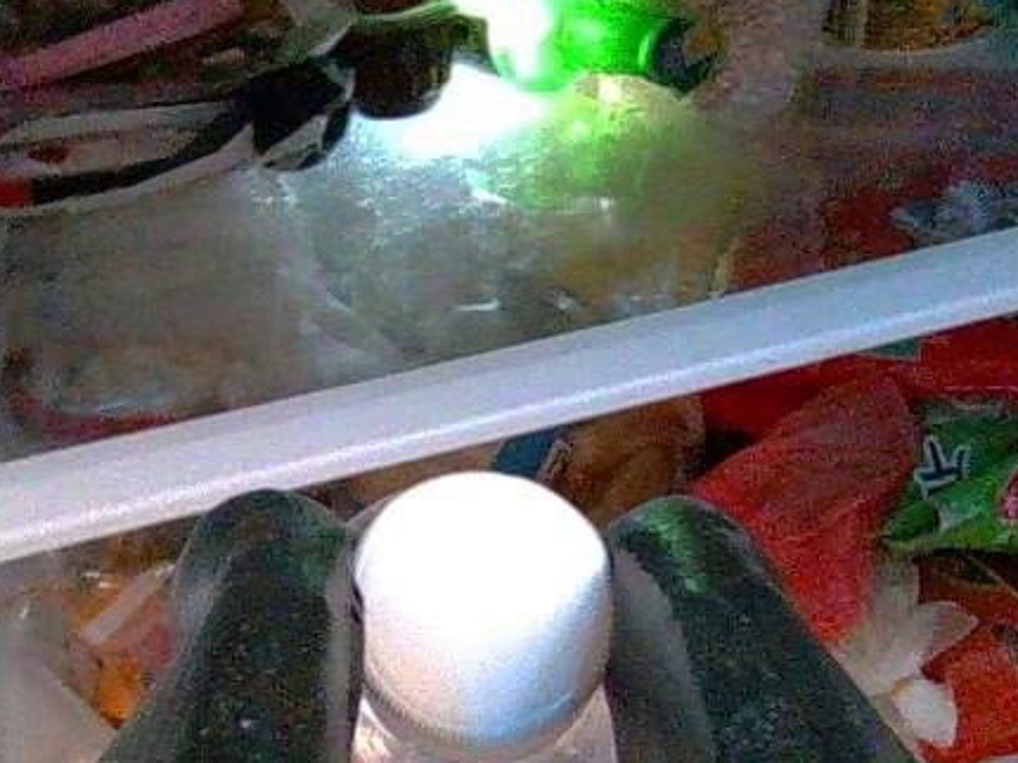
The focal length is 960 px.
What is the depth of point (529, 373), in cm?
23.3
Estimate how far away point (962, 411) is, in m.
0.36
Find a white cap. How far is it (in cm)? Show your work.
Position in the image: (479, 569)
Edge pixels: (471, 472), (501, 760)
Size in pixels = √((501 - 471)² + (760 - 472)²) = 290 px
Physical size ≈ 2.8 cm
Distance from the camera = focal length × physical size / size in pixels = 960 × 2.8 / 290 = 9.3 cm
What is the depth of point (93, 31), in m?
0.38
